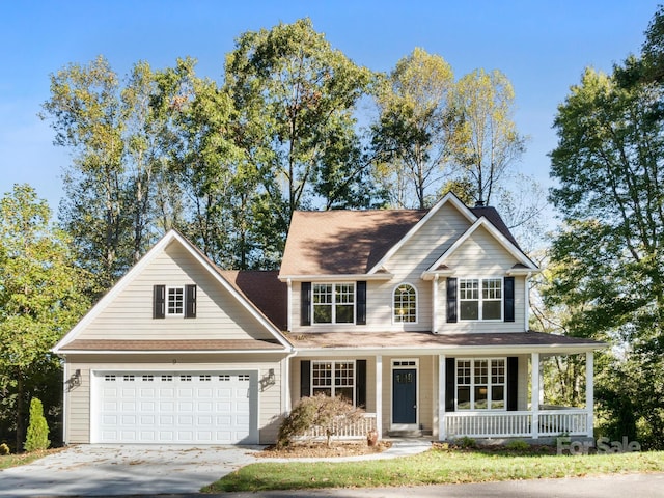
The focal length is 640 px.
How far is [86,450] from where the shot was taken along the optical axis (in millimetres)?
17656

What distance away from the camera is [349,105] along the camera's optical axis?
3281 centimetres

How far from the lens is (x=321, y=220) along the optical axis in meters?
24.7

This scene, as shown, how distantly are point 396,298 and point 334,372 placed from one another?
3232mm

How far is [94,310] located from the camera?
19125mm

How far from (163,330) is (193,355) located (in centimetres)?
128

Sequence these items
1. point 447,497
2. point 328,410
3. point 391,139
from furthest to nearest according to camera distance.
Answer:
point 391,139 > point 328,410 > point 447,497

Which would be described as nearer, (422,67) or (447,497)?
(447,497)

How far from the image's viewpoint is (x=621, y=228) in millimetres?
25906

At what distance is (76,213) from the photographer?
106 ft

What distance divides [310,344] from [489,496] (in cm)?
861

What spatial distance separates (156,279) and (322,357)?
221 inches

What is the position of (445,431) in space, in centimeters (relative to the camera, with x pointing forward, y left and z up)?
(1892, -334, -535)

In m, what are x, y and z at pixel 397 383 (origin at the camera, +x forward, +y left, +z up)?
(20.39, -2.09, -4.26)

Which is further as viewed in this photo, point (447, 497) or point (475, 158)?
point (475, 158)

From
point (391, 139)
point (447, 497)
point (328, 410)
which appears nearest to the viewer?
point (447, 497)

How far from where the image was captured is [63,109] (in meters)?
30.8

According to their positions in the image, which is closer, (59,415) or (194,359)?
(194,359)

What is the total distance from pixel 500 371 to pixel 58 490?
13125 mm

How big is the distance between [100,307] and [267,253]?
44.5 feet

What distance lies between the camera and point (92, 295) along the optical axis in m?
30.7

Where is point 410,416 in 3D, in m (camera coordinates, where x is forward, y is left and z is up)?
(20.25, -2.46, -5.27)

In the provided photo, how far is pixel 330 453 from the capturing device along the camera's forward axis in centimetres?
1694
